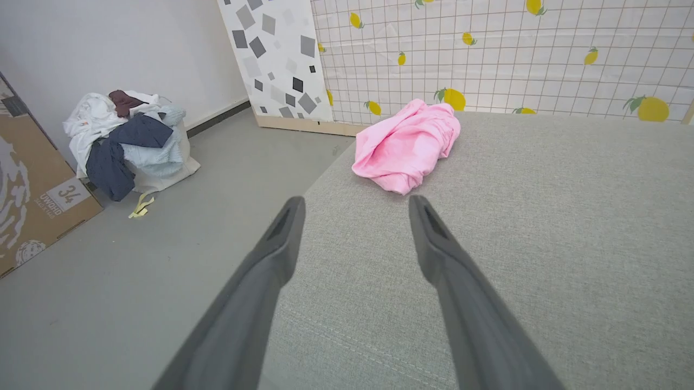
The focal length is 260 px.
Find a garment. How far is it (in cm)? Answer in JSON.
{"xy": [403, 144], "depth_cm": 38.9}
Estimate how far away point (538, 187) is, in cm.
31.1
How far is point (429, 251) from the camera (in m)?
0.083
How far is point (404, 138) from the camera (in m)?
0.391
